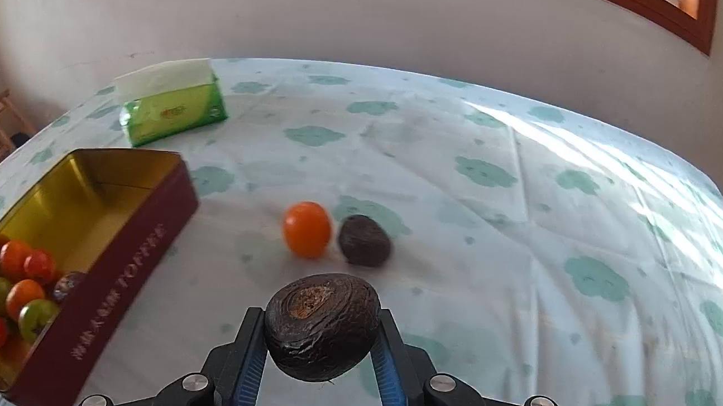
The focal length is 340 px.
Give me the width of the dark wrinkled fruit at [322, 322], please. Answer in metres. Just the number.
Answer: 0.036
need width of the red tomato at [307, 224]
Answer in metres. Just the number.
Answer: 0.032
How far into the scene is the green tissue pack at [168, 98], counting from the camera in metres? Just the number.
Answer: 0.372
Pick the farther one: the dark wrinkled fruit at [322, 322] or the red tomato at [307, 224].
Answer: red tomato
